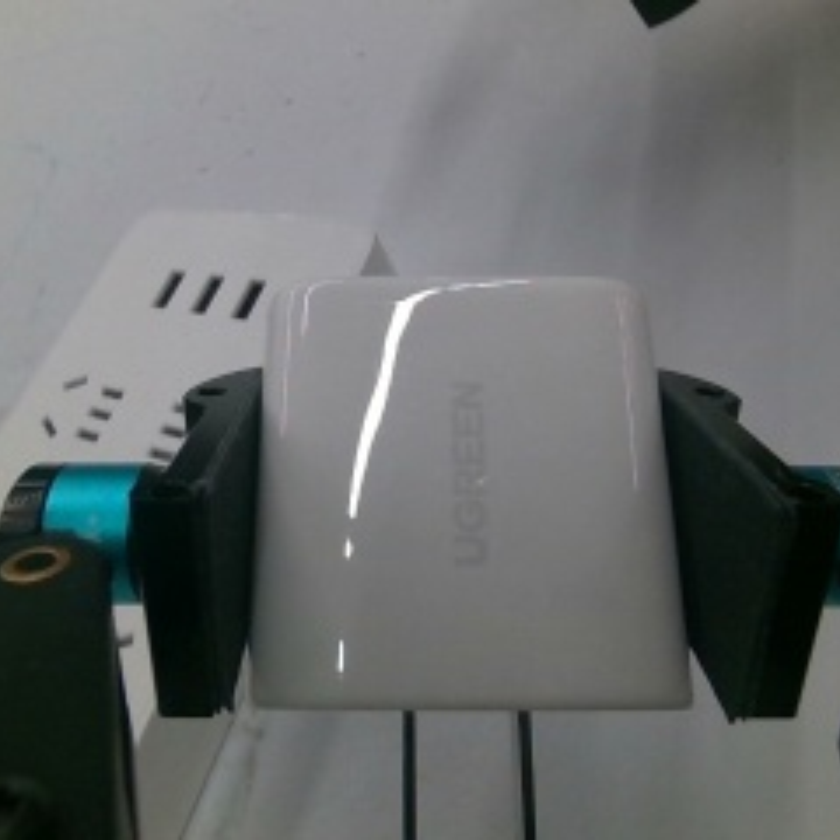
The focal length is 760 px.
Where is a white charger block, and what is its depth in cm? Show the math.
Position in the image: (470, 568)
Edges: (470, 281), (470, 708)
Size in the image = 708 - 281 = 427 px
Physical size ~ 4.3 cm
Depth = focal length * physical size / size in the image = 760 * 4.3 / 427 = 7.7 cm
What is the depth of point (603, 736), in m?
0.149
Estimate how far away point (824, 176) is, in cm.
19.9
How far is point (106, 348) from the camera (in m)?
0.210
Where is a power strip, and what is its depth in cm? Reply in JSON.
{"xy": [166, 327], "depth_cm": 20.6}
